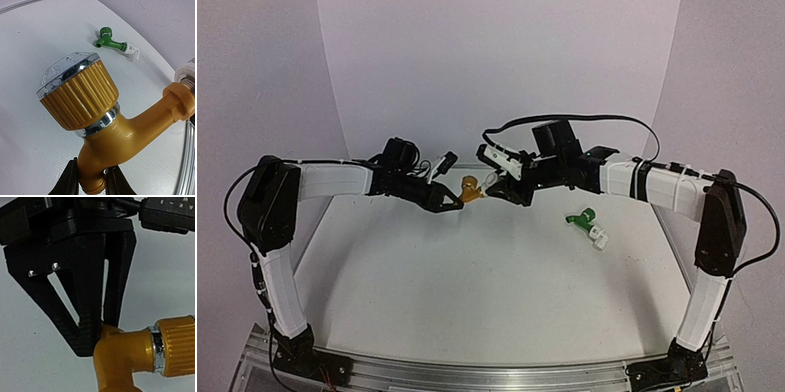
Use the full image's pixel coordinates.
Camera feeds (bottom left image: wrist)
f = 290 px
Tell me: the spot at (164, 266) or the spot at (174, 380), which is nearer the camera? Reply in plain English.
Answer: Closer: the spot at (174, 380)
Tell me: the spot at (110, 289) or the spot at (142, 201), which is nearer the camera? Reply in plain English.
Answer: Closer: the spot at (142, 201)
Tell me: the spot at (146, 382) or the spot at (125, 250), which is nearer the camera? Reply in plain English.
Answer: Closer: the spot at (125, 250)
Estimate how far from the lens the spot at (113, 217) is. Report lengths in cm. Reply in plain English.
Answer: 17.6 centimetres or so.
